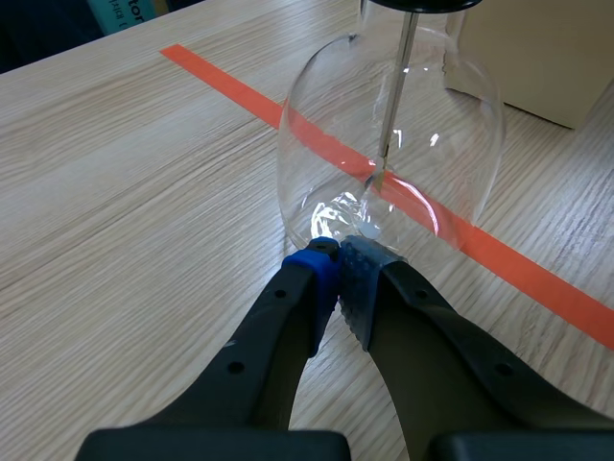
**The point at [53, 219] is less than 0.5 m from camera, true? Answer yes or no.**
Yes

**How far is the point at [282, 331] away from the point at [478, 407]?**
Around 0.039 m

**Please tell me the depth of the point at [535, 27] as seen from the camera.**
Around 0.226 m

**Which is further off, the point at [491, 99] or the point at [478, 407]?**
The point at [491, 99]

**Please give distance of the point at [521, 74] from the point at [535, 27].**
Around 0.028 m

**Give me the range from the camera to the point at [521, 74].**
Around 0.246 m

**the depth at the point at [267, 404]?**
Around 0.065 m

